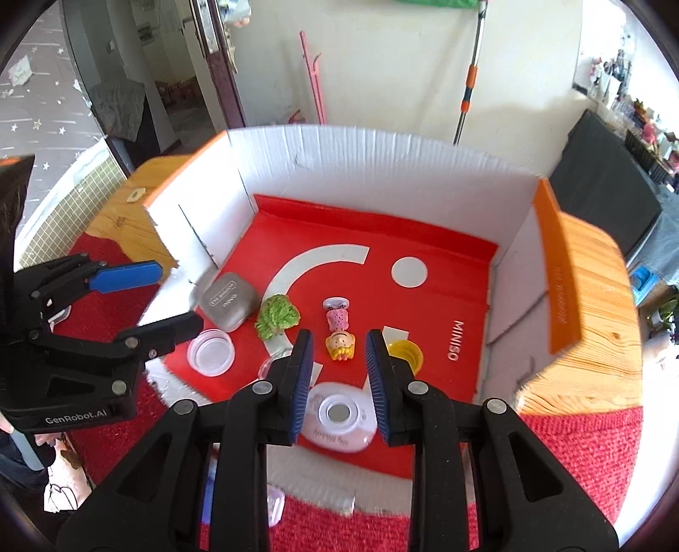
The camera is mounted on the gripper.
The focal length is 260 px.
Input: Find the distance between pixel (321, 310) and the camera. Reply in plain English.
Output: About 21.9 centimetres from the camera.
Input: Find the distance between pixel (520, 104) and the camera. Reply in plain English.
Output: Somewhere near 73.3 centimetres.
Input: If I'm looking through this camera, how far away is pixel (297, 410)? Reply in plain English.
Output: 7.1 centimetres.
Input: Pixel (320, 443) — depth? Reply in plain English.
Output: Roughly 13.9 centimetres from the viewpoint.
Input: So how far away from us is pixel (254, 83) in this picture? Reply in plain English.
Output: That's 114.5 centimetres.
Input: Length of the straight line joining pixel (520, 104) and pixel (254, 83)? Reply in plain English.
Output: Best guess: 135.2 centimetres.
